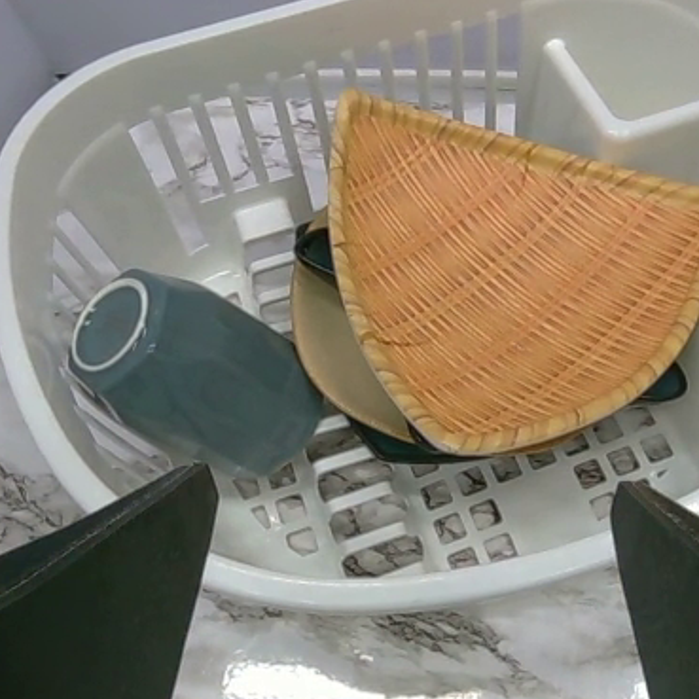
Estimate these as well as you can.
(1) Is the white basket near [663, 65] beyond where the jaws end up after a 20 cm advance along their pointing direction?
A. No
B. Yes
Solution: B
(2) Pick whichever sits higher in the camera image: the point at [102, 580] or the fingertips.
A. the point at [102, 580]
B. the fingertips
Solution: B
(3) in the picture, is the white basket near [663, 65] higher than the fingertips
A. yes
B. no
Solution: A
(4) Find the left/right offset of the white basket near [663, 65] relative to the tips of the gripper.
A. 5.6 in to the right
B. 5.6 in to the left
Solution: A
